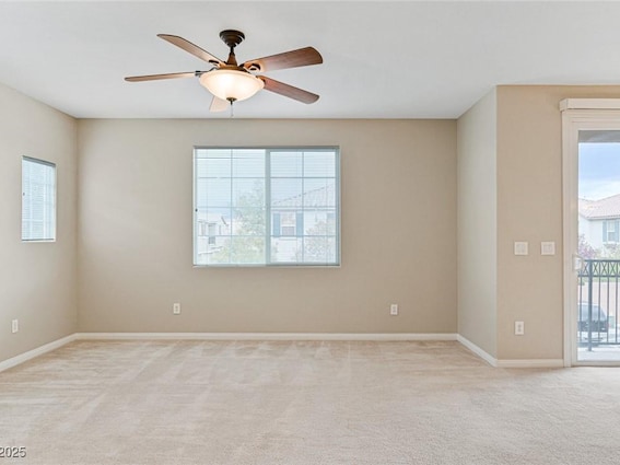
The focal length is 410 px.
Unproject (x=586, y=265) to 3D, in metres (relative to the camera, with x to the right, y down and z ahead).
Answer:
(2.59, 0.31, 3.83)

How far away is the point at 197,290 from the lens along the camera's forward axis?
191 inches

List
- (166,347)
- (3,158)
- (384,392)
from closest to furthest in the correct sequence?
(384,392) → (3,158) → (166,347)

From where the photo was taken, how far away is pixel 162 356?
4143mm

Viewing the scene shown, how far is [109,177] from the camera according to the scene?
191 inches

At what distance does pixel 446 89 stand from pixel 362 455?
319cm

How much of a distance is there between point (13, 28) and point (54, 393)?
2.60 meters

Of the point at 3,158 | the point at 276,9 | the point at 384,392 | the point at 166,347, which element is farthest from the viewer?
the point at 166,347

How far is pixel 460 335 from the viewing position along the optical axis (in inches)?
185

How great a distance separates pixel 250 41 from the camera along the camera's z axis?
2879mm

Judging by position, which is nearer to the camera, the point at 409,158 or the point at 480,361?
the point at 480,361

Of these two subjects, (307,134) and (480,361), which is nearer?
(480,361)

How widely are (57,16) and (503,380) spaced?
13.8 feet

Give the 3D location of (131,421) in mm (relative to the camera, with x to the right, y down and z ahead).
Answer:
(-1152, 1224, 2675)

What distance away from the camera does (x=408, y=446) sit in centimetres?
235

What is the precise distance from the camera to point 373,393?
3152 millimetres

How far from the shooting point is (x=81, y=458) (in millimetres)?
2242

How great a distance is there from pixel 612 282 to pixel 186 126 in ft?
15.5

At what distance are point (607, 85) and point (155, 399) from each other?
4709 millimetres

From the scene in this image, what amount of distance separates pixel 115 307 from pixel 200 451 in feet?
10.00

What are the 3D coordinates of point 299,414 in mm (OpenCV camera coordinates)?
(-74, 1228, 2788)

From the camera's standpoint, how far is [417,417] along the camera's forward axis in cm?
273

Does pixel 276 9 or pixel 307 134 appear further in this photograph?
pixel 307 134
